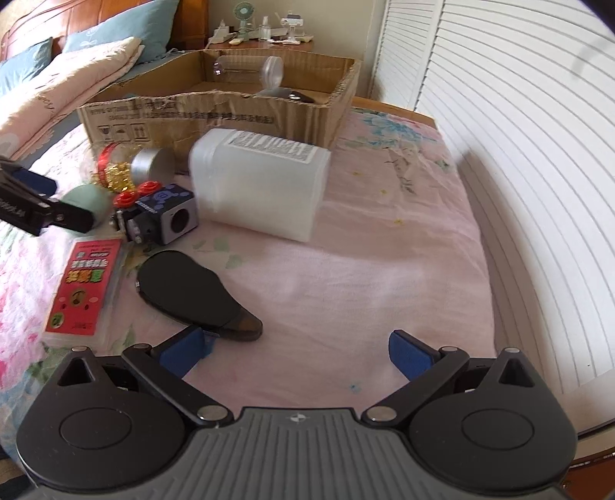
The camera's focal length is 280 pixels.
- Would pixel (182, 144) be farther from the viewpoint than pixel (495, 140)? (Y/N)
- N
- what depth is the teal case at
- Approx. 18.0 centimetres
